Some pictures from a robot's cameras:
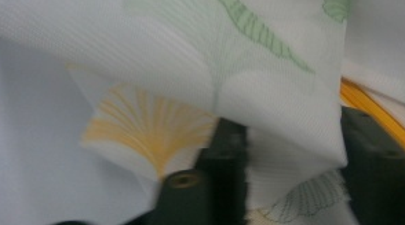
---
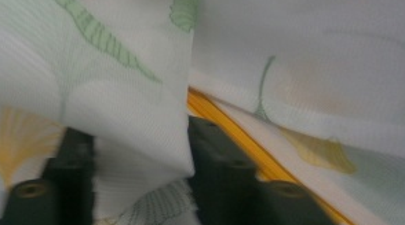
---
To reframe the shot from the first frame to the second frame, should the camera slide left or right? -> right
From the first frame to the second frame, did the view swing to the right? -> yes
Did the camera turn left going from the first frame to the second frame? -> no
